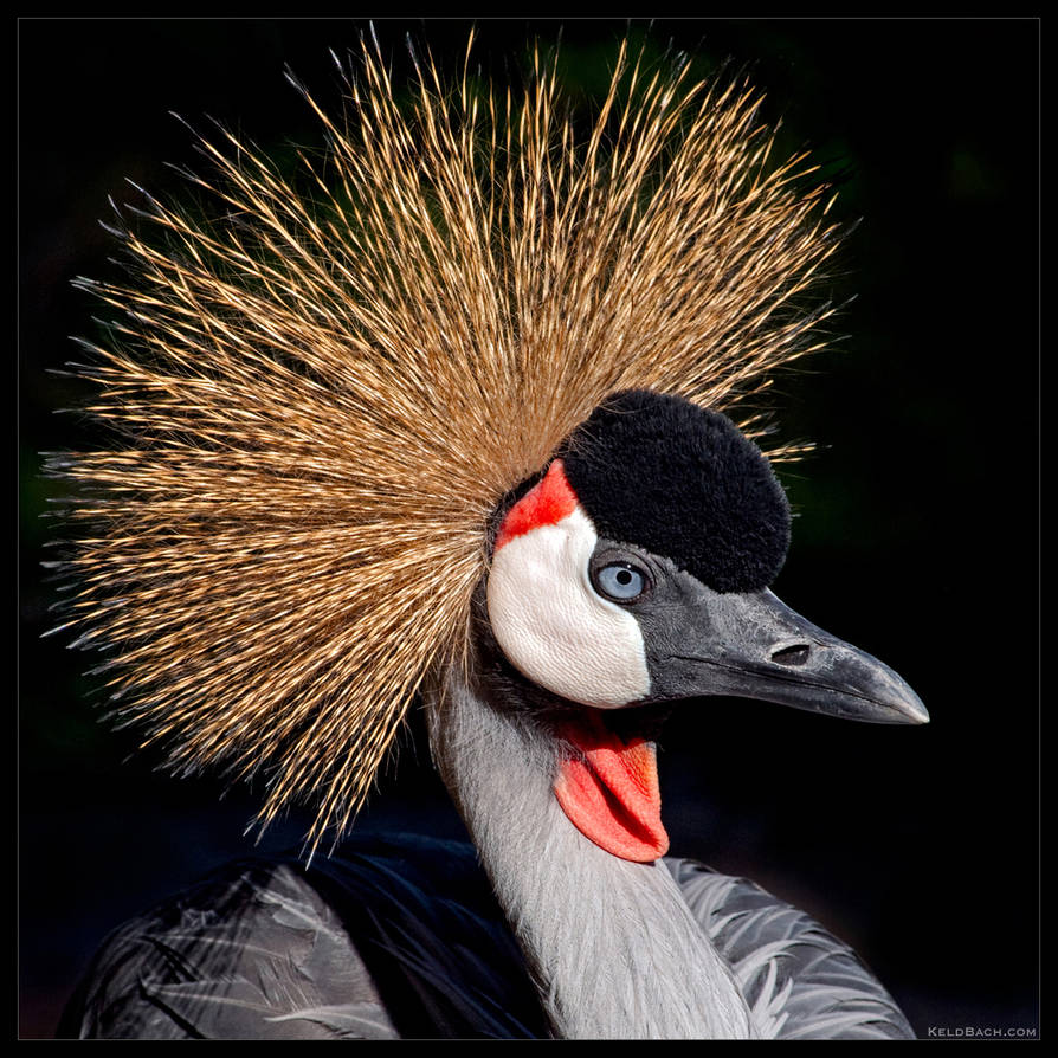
Where along the depth axis is the grey crowned crane located at (465,565), counting from the camera?
a. 17 cm
b. 38 cm
c. 8 cm
b
